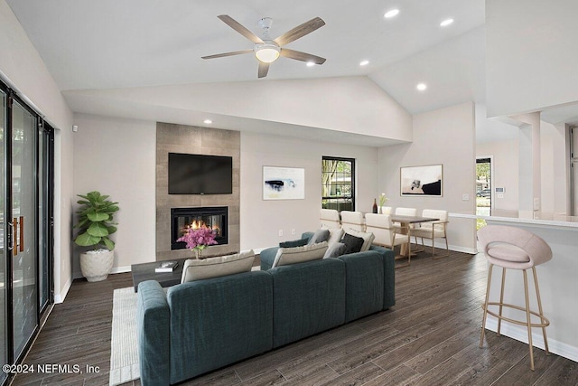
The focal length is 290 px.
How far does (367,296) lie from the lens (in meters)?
3.08

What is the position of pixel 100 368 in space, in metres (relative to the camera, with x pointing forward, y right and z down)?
(2.29, -1.47, 1.37)

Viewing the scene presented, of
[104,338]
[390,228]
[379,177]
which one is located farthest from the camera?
[379,177]

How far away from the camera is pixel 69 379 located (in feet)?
7.11

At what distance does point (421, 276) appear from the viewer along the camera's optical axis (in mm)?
4652

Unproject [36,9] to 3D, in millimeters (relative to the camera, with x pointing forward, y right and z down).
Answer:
(2016, -1734, -1260)

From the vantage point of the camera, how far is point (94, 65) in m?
3.04

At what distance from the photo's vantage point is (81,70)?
311 cm

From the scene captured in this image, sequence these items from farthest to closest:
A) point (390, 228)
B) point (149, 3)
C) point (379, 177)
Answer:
point (379, 177) > point (390, 228) > point (149, 3)

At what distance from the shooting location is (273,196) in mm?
6504

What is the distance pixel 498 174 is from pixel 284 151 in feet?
20.5

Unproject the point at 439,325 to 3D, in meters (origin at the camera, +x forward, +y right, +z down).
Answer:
(2.97, 1.52, 1.34)

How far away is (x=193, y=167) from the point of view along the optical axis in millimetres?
5531

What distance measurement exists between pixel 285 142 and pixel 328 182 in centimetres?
161

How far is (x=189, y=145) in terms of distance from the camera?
5.50m

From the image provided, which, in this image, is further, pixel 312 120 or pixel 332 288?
pixel 312 120

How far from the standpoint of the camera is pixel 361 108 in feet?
20.9

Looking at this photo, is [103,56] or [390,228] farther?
[390,228]

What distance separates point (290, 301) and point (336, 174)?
5431mm

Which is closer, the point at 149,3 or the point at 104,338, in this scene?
the point at 149,3

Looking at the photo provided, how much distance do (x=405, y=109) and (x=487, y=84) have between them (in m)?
4.30

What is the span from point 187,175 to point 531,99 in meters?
5.01

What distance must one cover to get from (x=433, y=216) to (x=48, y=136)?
6.74 m
